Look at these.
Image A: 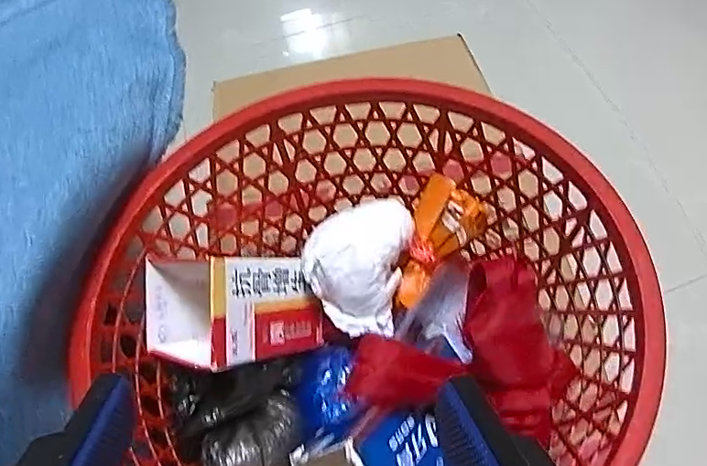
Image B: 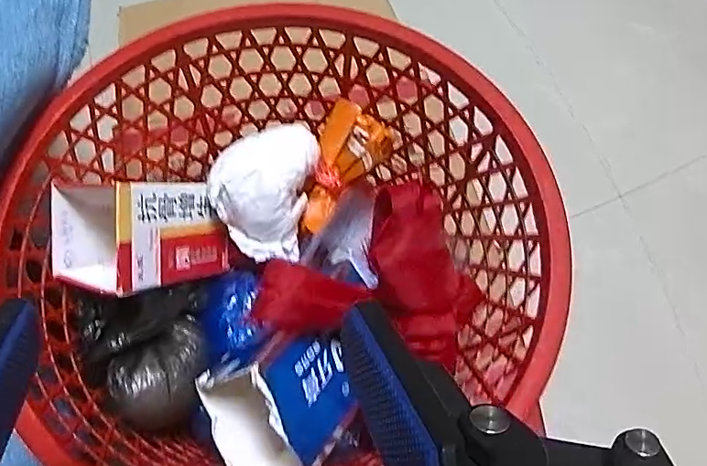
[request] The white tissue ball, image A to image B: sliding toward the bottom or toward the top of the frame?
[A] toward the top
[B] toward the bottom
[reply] [A]
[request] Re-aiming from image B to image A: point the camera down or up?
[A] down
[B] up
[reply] [B]
